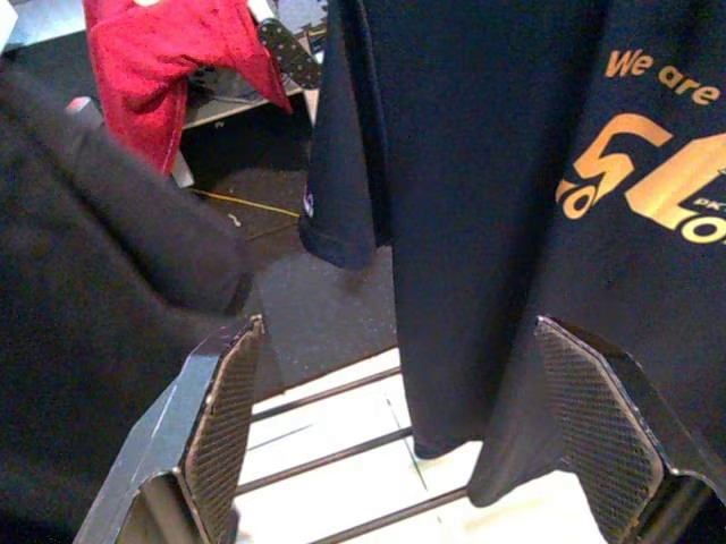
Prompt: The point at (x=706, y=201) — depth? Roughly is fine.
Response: About 0.27m.

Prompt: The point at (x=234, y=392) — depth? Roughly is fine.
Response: About 0.09m.

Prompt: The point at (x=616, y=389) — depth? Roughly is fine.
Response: About 0.08m.

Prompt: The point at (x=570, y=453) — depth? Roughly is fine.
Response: About 0.10m.

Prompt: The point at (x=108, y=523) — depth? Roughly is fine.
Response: About 0.06m.

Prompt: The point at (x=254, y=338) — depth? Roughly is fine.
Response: About 0.11m.

